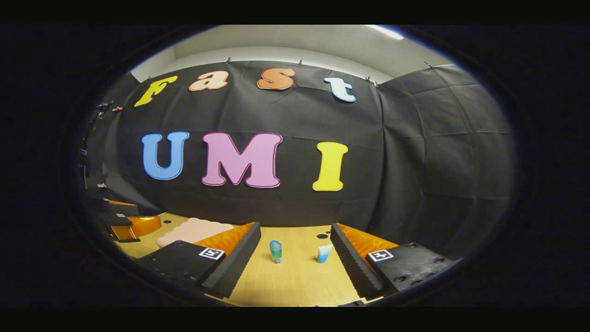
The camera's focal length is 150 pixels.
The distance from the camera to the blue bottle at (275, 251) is 39 cm.
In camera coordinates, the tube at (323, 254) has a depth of 40 cm.
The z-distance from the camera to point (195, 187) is 59 cm.
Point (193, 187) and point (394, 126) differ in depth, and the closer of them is point (193, 187).
